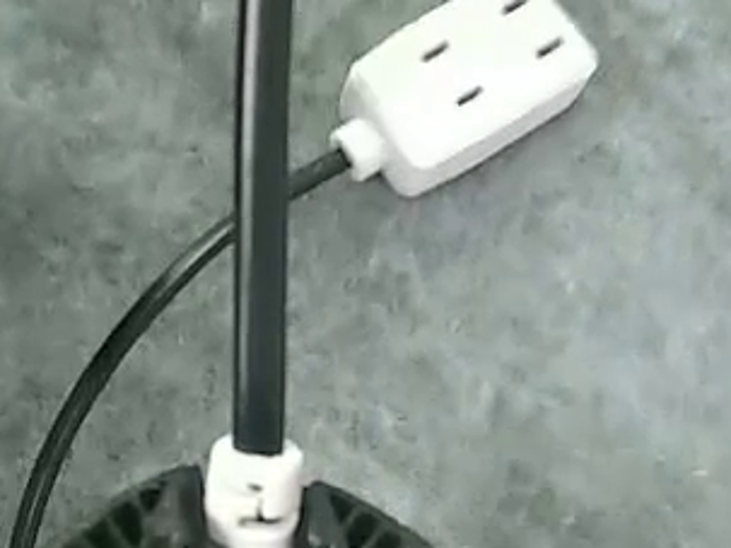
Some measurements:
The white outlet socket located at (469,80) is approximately 3.2 centimeters in width.
